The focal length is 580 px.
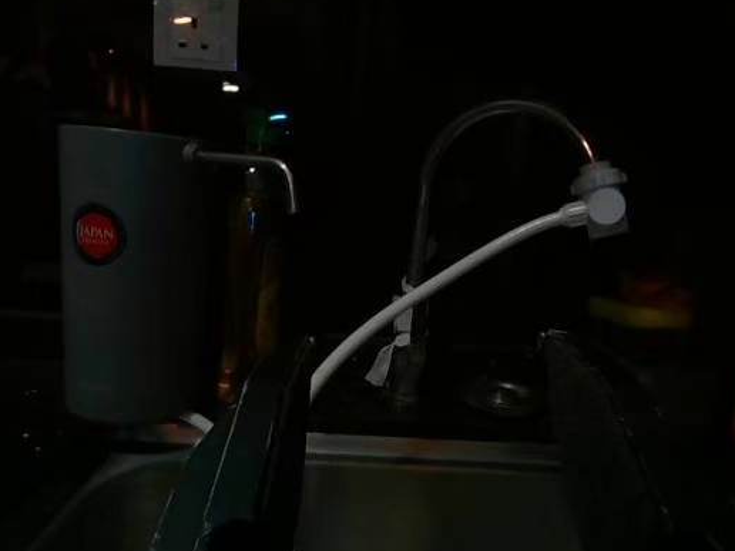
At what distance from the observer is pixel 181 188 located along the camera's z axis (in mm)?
470

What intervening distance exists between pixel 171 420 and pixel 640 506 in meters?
0.506

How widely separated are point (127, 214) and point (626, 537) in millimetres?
450

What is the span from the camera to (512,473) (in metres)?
0.506

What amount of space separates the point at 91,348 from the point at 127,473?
0.105m

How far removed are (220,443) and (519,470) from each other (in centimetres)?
48.2

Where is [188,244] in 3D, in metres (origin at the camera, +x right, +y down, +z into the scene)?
(-0.148, -0.026, 0.485)

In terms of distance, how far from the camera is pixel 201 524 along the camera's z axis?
0.065m

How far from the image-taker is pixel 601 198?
45.3 cm

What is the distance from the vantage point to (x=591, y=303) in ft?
1.905

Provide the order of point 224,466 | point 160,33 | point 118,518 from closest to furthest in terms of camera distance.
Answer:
1. point 224,466
2. point 118,518
3. point 160,33

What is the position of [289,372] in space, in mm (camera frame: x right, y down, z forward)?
(-12, 15, 90)

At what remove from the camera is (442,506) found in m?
0.505

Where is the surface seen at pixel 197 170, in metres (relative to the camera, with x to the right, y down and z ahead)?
(-0.138, -0.086, 0.473)

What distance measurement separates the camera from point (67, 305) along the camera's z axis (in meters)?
0.480

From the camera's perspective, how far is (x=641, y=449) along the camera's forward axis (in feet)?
0.233

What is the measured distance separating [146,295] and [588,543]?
1.465 feet

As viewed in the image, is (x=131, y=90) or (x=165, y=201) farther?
(x=131, y=90)

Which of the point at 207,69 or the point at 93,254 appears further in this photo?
the point at 207,69

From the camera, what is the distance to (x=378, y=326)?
45.5 cm

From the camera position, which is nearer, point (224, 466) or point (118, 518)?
point (224, 466)

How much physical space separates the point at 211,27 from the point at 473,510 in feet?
1.696

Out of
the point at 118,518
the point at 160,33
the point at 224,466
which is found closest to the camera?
the point at 224,466
